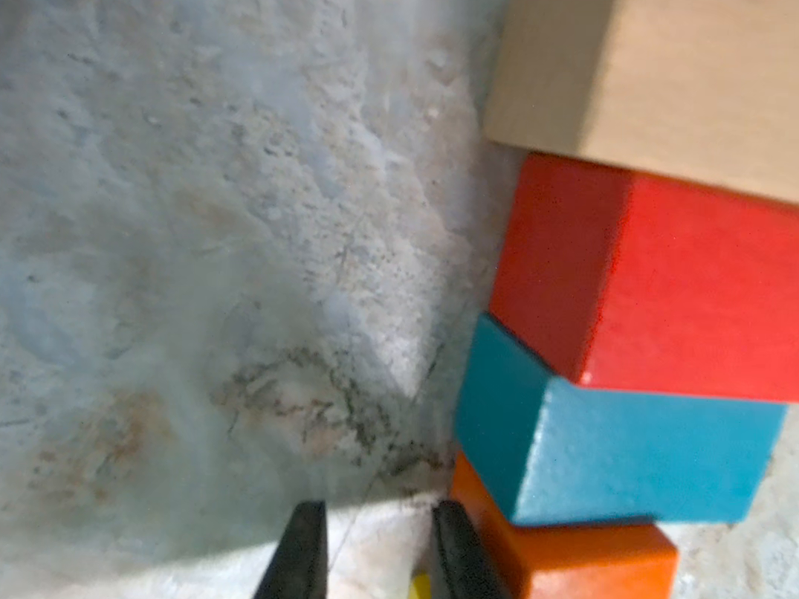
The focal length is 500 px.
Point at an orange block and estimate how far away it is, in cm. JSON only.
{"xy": [585, 577], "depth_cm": 7.9}
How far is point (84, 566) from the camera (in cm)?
9.1
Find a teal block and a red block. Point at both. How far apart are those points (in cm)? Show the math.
Teal block: pixel (574, 453), depth ≈ 7.9 cm
Red block: pixel (669, 286), depth ≈ 6.9 cm
Difference in the image plane ≈ 2.7 cm
Depth difference = 7.9 - 6.9 = 1.0 cm
Straight-line distance = √(difference in the image plane² + depth difference²) = √(2.7² + 1.0²) = 2.9 cm
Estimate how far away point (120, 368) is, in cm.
8.4
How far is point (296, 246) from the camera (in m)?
0.086
